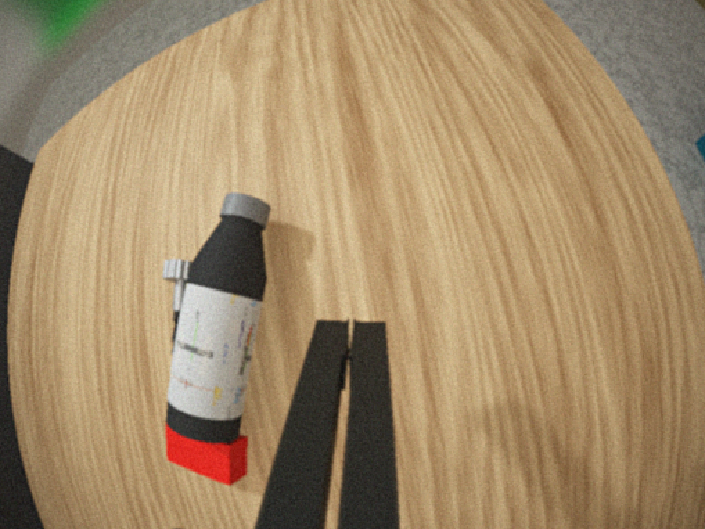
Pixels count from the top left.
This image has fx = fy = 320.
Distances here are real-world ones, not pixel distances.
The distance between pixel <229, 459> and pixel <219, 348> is 7 centimetres.
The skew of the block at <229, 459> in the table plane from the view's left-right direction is 4 deg.
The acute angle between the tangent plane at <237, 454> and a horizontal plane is 90 deg.
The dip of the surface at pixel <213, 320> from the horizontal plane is 29 deg.
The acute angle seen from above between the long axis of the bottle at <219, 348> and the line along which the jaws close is 81 deg.
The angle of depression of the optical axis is 72 deg.
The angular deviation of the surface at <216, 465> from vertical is 90 deg.
